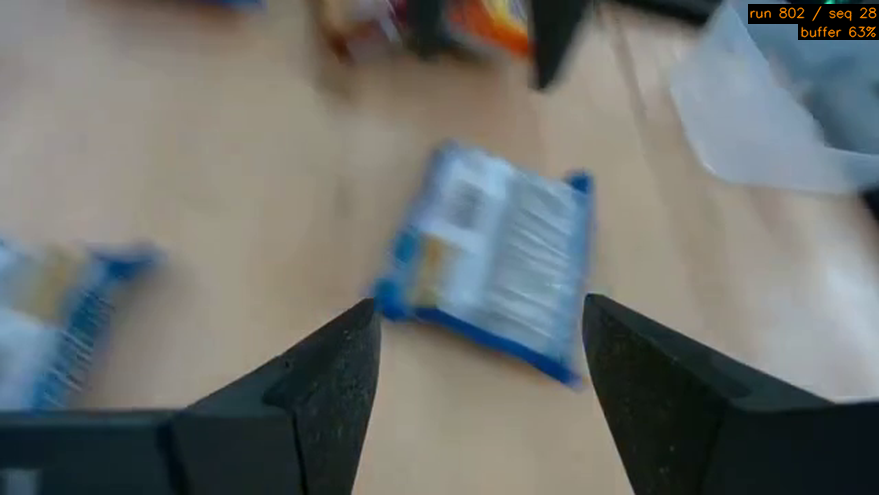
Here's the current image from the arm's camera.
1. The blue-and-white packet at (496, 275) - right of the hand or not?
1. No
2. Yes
2.
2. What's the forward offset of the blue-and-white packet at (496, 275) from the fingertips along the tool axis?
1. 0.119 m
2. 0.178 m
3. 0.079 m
1.
